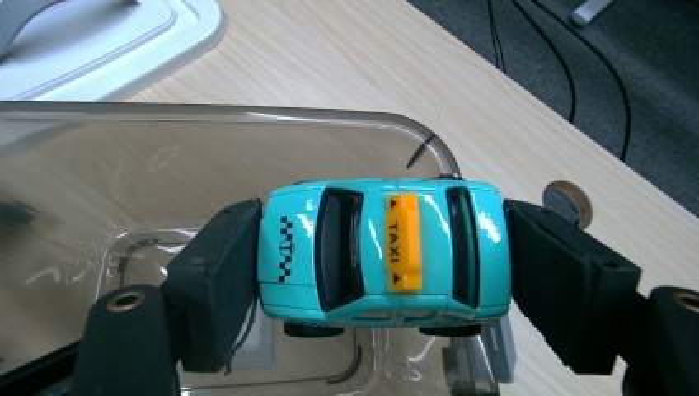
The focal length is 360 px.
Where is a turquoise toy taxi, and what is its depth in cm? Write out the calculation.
Position in the image: (383, 246)
Edge pixels: (256, 255), (508, 251)
Span in pixels = √((508 - 256)² + (255 - 251)²) = 252 px
True span ≈ 5.7 cm
Depth = focal length × true span / span in pixels = 360 × 5.7 / 252 = 8.1 cm
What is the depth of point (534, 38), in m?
1.34
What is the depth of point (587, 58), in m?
1.34
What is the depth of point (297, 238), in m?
0.08
